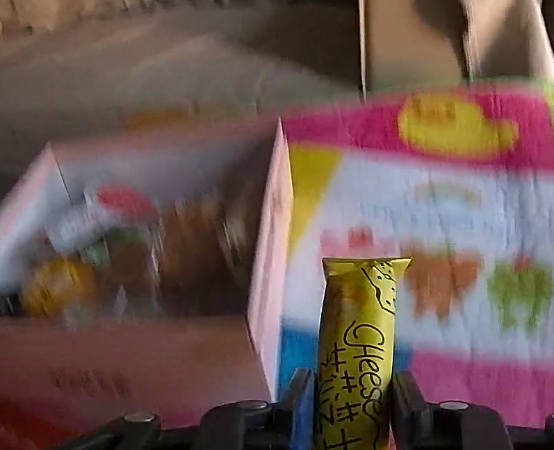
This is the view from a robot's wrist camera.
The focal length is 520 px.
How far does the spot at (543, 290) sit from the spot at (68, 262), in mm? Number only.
309
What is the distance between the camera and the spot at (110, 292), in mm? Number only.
312
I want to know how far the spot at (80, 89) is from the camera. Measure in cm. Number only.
94.6
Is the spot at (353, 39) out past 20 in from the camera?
Yes.
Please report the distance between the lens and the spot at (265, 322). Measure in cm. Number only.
26.4
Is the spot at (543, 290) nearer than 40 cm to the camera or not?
Yes.
